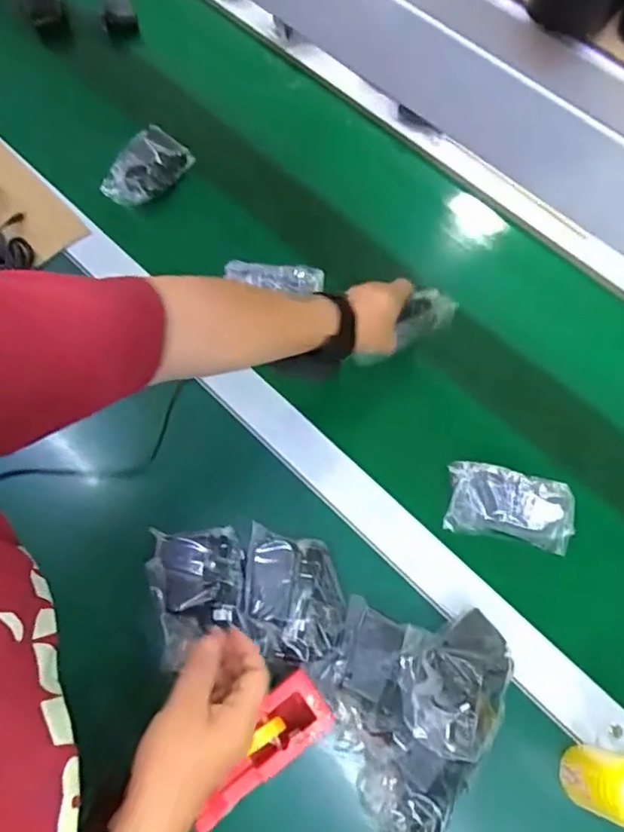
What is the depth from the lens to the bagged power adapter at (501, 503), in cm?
60.6
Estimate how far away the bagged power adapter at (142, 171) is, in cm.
77.1
